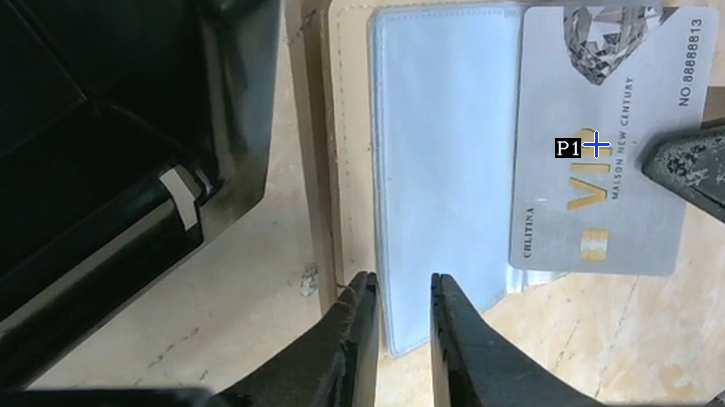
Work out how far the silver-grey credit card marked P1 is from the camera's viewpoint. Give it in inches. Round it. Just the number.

7

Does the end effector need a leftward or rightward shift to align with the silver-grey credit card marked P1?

right

